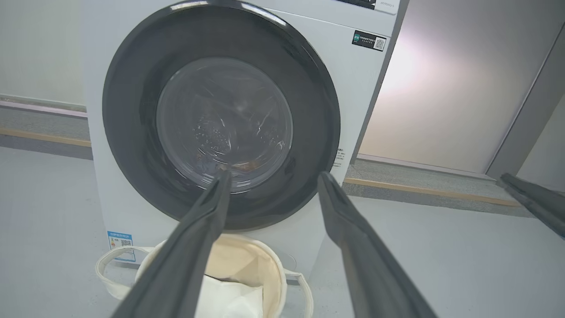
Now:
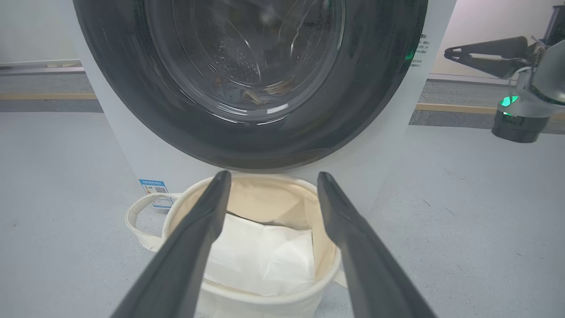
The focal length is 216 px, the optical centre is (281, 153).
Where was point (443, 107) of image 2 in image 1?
[375, 183]
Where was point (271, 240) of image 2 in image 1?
[226, 295]
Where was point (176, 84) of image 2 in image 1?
[169, 158]
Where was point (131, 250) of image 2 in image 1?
[82, 303]
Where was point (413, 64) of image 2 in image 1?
[335, 165]
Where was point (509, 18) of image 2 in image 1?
[420, 120]
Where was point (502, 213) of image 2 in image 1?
[417, 275]
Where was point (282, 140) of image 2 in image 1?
[245, 208]
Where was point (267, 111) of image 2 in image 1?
[236, 184]
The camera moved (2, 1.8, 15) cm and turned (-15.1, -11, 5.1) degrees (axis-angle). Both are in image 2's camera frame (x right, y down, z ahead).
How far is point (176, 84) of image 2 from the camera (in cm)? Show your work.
Same point in image 1: (169, 158)
Lens distortion: small
With the camera's turn undone = (169, 158) rotated by (15.1, 11, -5.1) degrees = (214, 110)
Parallax in x = 214 - 176 = 38 px
Pixels from centre = 214 - 281 = -67 px
Depth = (focal length × move right - pixels from centre × move ahead) / parallax = (216 × 2 - (-67) × 15) / 38 = (432 - (-1005)) / 38 = 1437 / 38 = 37.8 cm
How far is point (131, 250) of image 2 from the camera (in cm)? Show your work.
Same point in image 1: (82, 303)
Lens distortion: too large to triangulate
Depth ≈ 54.0 cm
